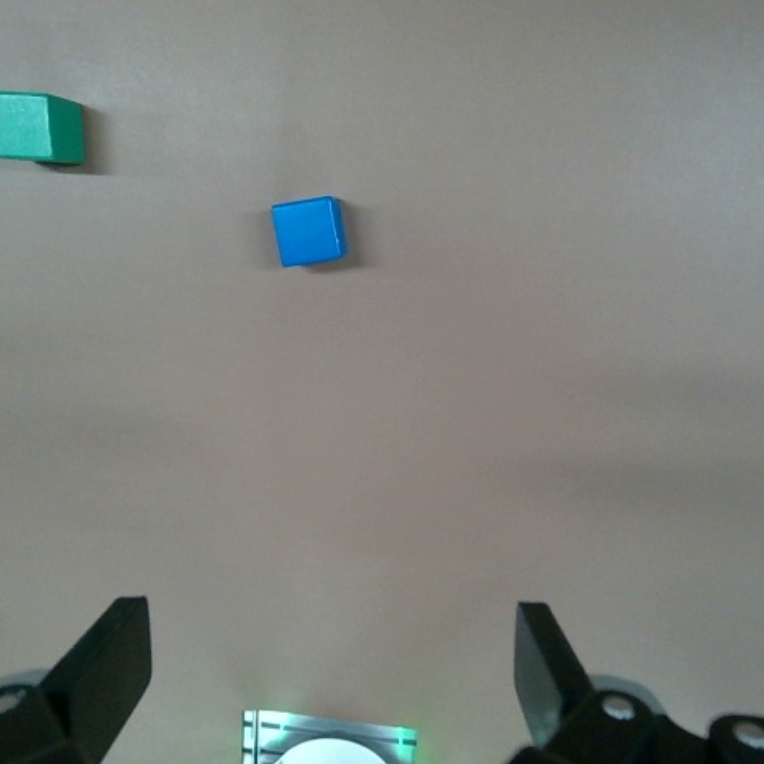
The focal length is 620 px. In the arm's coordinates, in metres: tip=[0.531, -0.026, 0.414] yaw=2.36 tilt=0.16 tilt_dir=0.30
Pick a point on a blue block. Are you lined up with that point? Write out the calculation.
Blue block: at (309, 225)
Going straight down, the gripper lands at: (398, 338)
Gap right in the picture ≈ -0.069 m
Gap up in the picture ≈ 0.099 m
Picture right, in the arm's axes = (cos(yaw), sin(yaw)) = (cos(2.36), sin(2.36)) = (-0.710, 0.704)
Picture up, in the arm's axes = (-sin(yaw), cos(yaw)) = (-0.704, -0.710)
Move = gap right × picture right + gap up × picture up = -0.069 × (-0.710, 0.704) + 0.099 × (-0.704, -0.710) = (-0.021, -0.119) m
Goal = tip + move = (0.531, -0.026) + (-0.021, -0.119) = (0.510, -0.145) m
Length of the move = √((-0.021)² + (-0.119)²) = 0.121 m
Lined up (within 0.02 m)? 0.121 ≥ 0.02, so no
